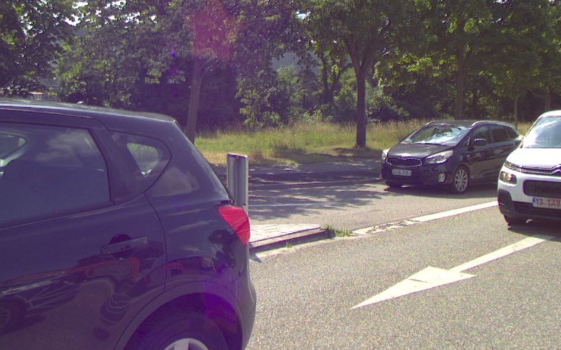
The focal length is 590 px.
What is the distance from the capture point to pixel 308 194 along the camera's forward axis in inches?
502

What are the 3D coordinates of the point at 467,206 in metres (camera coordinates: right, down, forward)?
(3.21, 0.51, 11.30)

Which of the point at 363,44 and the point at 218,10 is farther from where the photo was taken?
the point at 363,44

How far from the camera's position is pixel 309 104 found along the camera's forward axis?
5718 centimetres

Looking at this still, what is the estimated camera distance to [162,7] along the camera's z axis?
18283 millimetres

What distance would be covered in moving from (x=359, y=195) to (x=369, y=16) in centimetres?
1399

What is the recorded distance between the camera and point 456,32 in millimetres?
31436

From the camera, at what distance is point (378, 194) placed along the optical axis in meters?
13.0

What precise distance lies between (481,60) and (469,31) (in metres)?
1.51

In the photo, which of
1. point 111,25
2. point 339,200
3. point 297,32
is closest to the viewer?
point 339,200

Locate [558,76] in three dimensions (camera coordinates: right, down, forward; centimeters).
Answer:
(2096, -743, 4933)

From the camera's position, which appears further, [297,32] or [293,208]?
[297,32]

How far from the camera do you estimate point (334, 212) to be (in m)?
10.0

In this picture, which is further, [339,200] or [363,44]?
[363,44]

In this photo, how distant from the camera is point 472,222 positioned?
9.55 meters

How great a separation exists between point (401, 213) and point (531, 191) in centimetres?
203

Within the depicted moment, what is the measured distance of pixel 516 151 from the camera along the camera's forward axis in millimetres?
9500

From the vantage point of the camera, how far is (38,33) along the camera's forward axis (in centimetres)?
2043

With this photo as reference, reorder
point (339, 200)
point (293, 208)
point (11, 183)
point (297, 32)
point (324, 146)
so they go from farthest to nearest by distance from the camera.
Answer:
point (324, 146)
point (297, 32)
point (339, 200)
point (293, 208)
point (11, 183)

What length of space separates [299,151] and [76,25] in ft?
36.1

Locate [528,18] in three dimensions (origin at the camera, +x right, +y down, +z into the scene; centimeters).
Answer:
(1315, -825, 3416)

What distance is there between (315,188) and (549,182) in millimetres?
6090

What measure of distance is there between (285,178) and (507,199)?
6.46 m
